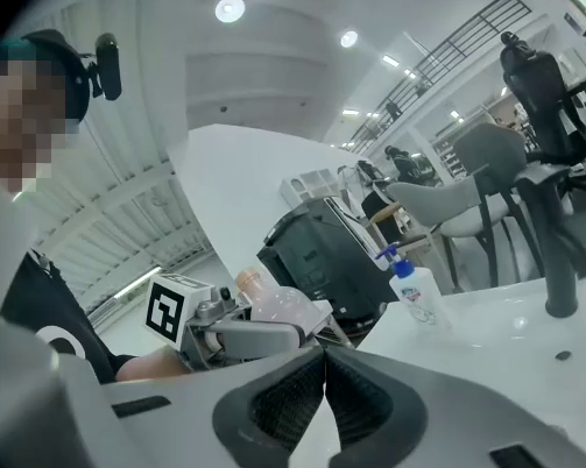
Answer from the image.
[request] What's the distance from my viewpoint to the pink bottle located at x=281, y=304 in m?
[reply] 0.17
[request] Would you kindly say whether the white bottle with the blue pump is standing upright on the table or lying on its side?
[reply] The bottle is standing upright on the table.
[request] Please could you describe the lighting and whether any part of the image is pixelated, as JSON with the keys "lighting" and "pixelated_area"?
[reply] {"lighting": "bright indoor lighting with ceiling lamps", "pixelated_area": "the person's face at the left"}
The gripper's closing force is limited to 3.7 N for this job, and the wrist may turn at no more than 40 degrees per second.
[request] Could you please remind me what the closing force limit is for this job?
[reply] The closing force is limited to 3.7 N.
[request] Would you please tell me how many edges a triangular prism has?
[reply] A triangular prism has nine edges.
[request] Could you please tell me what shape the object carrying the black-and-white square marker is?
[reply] It is shaped like a cube.
[request] Point x=325, y=242 — depth in m?
[reply] 1.17
[request] How far is the pink bottle located at x=281, y=304 from point x=230, y=160 in m?
[reply] 3.00
